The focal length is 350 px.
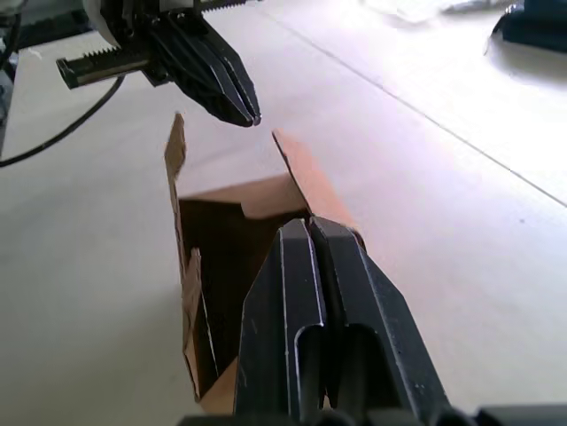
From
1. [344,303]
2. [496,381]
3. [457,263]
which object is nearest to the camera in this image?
[344,303]

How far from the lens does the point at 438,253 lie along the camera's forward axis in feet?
0.681

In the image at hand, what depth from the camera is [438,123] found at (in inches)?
11.66

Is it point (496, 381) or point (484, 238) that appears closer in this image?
point (496, 381)

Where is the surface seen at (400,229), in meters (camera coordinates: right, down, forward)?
(0.073, 0.010, 0.225)

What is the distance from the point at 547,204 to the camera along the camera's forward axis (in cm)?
22.0

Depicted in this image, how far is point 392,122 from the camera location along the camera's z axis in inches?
12.11

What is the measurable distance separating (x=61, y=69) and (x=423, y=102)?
0.942 feet

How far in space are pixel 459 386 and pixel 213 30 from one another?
0.208m

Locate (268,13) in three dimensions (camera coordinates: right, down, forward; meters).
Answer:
(-0.030, -0.331, 0.564)

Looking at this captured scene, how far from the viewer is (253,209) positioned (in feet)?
0.581

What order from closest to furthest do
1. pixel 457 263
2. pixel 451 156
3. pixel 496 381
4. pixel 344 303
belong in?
1. pixel 344 303
2. pixel 496 381
3. pixel 457 263
4. pixel 451 156

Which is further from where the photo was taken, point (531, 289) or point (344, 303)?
point (531, 289)

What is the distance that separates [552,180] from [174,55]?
25.3cm

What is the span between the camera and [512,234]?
0.207 metres

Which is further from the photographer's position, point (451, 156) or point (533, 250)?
point (451, 156)

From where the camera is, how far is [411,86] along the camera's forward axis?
1.132ft

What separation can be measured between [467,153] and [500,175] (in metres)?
0.031

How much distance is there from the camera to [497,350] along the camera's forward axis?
163mm

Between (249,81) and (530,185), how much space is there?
199mm

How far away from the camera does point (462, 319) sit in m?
0.177

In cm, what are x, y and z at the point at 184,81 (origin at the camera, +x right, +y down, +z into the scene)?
(-5.1, -6.6, 17.1)

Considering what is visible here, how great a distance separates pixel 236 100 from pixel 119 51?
73 mm
